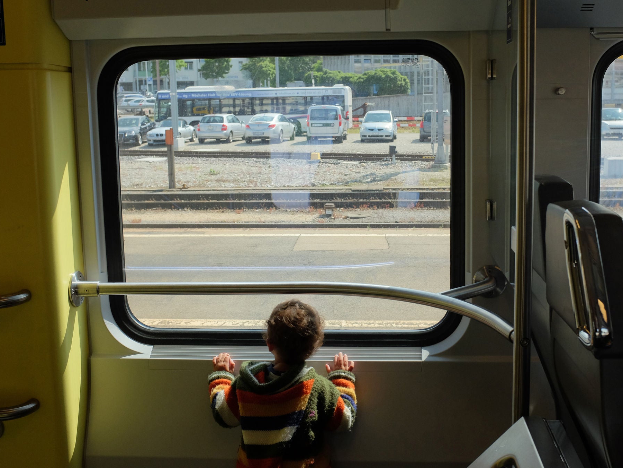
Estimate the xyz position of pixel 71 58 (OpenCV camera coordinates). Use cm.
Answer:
(-92, -68, 232)

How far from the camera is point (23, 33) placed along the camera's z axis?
6.71 ft

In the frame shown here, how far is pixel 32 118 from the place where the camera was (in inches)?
82.3

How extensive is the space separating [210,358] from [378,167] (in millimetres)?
1037

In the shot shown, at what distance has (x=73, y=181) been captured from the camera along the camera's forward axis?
235cm

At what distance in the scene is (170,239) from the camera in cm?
252

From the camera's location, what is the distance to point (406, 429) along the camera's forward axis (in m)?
2.38

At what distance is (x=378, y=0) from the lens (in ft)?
6.64

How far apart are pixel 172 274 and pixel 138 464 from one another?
78 centimetres

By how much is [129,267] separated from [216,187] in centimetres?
52

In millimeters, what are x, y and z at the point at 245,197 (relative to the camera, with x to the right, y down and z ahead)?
(-270, -150, 2454)

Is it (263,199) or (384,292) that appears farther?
(263,199)

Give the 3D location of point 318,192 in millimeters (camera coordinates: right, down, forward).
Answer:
(29, -167, 2414)

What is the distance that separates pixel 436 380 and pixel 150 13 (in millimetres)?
1739

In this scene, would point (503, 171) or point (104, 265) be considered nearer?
point (503, 171)

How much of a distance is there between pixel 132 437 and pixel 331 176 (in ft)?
4.39

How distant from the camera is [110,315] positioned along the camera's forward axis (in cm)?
255

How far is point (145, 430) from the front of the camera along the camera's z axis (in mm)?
2461

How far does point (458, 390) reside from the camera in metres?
2.38

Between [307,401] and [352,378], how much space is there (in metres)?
0.31
